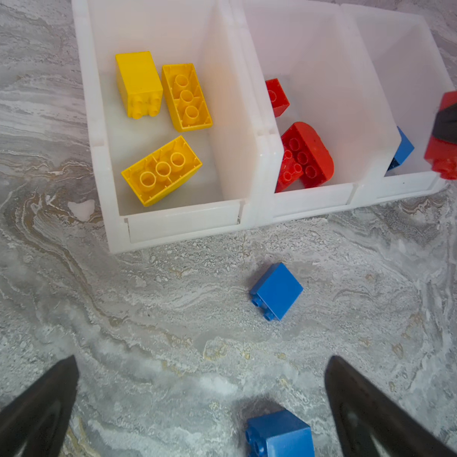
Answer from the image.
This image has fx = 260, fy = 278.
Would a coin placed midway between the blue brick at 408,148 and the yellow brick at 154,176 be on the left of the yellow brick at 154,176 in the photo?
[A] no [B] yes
A
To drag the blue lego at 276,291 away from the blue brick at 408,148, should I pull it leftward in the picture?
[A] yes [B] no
A
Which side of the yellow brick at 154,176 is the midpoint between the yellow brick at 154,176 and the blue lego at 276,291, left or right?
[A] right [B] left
A
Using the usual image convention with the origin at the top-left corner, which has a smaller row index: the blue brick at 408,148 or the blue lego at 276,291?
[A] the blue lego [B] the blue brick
B
